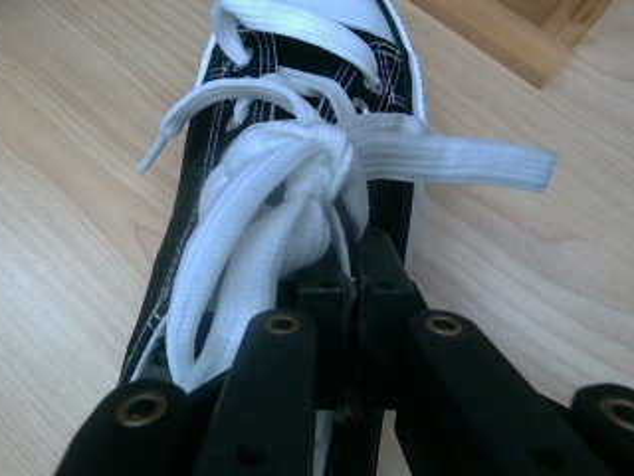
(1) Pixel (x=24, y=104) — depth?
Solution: Approx. 20 centimeters
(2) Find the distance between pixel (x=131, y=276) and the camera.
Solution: Approx. 18 centimeters
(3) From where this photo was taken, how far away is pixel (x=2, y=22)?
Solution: Approx. 21 centimeters
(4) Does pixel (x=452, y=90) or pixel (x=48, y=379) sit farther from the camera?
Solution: Pixel (x=452, y=90)
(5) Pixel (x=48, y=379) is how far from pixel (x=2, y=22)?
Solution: Approx. 18 centimeters
